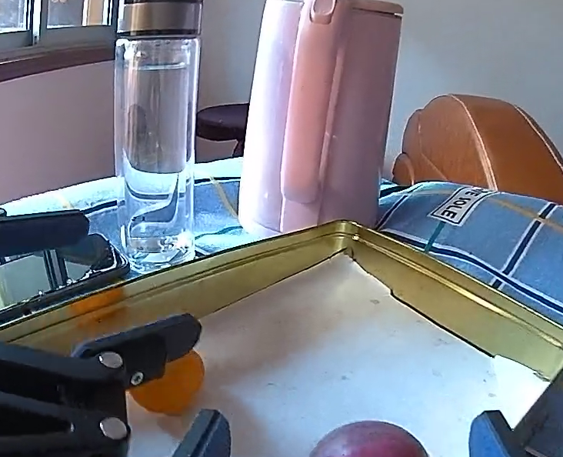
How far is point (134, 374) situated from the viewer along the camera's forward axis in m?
0.148

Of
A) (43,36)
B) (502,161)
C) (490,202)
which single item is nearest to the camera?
(490,202)

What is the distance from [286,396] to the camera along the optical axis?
0.784 feet

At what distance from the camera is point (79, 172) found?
1.742 m

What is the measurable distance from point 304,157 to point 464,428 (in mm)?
210

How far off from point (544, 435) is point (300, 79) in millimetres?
275

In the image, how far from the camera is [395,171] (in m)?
2.115

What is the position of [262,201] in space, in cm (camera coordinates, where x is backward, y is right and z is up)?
(-42.8, -1.7, 2.4)

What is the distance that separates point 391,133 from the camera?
94.97 inches

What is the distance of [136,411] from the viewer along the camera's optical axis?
22.0cm

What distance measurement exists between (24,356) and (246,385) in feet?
0.479

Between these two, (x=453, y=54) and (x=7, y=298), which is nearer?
(x=7, y=298)

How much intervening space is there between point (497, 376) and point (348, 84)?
9.60 inches

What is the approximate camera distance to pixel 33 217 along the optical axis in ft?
0.635

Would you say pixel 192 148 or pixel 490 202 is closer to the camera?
pixel 192 148

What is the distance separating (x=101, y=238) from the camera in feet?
1.298

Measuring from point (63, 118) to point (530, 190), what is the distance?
154.4 centimetres

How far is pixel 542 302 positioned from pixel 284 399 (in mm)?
230

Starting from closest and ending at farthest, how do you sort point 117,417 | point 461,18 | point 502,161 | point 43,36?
1. point 117,417
2. point 502,161
3. point 43,36
4. point 461,18

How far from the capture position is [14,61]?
1.256 metres

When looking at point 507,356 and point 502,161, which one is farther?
point 502,161

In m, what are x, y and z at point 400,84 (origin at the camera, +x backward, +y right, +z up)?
(-2.314, 0.589, 0.759)

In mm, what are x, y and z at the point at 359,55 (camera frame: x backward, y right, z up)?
(-355, 58, 138)
